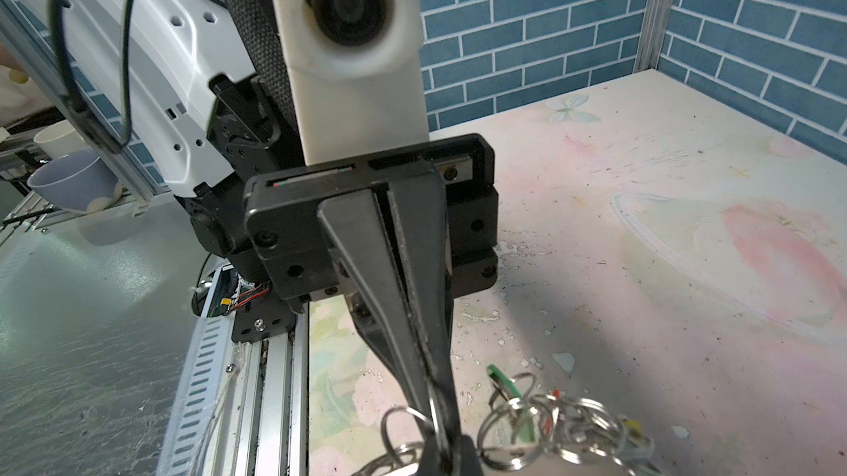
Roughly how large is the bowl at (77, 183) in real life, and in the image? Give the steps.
Physical size ≈ 12.6 cm
Opposite edges: (54, 159), (97, 211)
Apparent size = √((97 − 54)² + (211 − 159)²) = 67 px
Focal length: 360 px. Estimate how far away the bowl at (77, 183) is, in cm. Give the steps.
Distance from the camera = focal length × physical size / apparent size = 360 × 12.6 / 67 = 67.7 cm
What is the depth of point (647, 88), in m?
0.680
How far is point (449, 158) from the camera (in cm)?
13.9
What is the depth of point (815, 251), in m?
0.390
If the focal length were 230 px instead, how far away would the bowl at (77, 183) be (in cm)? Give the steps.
Distance from the camera = focal length × physical size / apparent size = 230 × 12.6 / 67 = 43.3 cm
